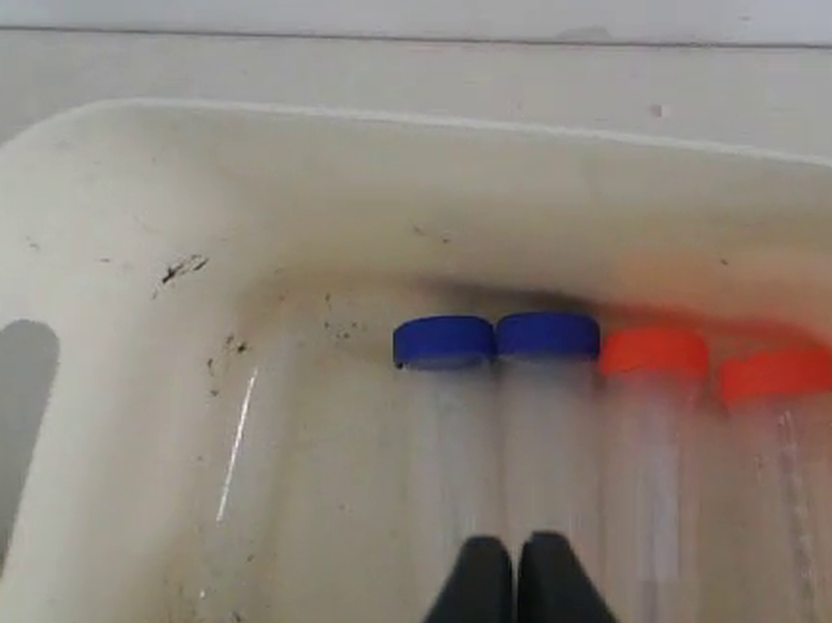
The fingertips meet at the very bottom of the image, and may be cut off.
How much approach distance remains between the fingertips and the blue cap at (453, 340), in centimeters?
approximately 19.2 centimeters

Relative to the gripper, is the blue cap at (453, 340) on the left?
yep

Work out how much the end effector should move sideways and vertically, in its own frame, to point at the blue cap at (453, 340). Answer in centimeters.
2.1 centimeters left, 3.1 centimeters down

